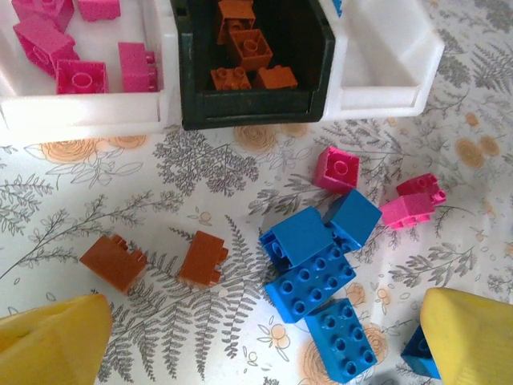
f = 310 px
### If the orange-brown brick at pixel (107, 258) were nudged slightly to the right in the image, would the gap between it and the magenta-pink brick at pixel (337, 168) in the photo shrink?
Yes

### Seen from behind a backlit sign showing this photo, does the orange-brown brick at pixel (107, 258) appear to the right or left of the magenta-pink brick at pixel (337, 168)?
Right

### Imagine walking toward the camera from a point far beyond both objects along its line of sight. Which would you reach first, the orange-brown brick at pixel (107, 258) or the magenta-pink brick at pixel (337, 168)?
The magenta-pink brick

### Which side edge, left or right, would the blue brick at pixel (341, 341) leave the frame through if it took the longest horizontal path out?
Left

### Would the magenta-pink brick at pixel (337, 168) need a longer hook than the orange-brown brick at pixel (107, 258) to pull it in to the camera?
Yes

